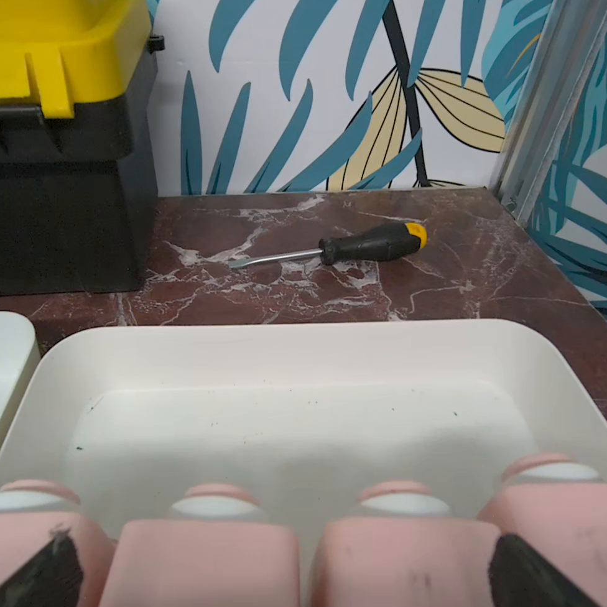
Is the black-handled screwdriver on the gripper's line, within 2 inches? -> no
